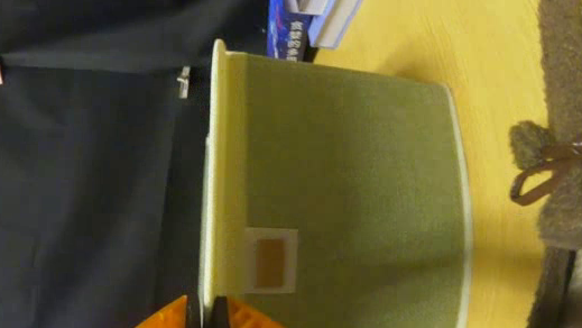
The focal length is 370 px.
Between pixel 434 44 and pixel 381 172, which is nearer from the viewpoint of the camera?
pixel 381 172

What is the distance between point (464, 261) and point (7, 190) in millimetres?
1236

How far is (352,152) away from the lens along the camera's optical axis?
8.90 inches

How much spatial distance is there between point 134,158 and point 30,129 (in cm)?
38.7

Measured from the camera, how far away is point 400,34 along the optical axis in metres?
0.35

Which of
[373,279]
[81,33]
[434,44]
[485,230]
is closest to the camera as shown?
[373,279]

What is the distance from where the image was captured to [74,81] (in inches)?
40.94

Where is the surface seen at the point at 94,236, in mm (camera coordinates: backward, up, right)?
(-972, -260, -576)

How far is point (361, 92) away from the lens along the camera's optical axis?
24.3 cm

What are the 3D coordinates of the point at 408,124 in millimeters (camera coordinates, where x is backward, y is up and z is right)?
(-252, 31, 85)

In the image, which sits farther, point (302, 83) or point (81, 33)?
point (81, 33)

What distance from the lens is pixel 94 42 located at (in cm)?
98.1

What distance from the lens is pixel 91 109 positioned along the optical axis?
1.04 metres

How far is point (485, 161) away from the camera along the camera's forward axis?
0.816 feet

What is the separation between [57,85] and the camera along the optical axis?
3.359 feet

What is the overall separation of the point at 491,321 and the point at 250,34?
105.7cm

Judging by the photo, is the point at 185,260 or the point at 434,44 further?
the point at 185,260

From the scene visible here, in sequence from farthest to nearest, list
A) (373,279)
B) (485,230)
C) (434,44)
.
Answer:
1. (434,44)
2. (485,230)
3. (373,279)

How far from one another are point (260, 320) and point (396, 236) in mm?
125

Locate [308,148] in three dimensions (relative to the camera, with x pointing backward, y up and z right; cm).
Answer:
(-21.4, 1.0, 1.1)

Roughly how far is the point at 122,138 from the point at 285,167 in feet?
3.24

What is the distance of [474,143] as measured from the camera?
261 mm

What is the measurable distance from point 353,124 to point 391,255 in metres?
0.10
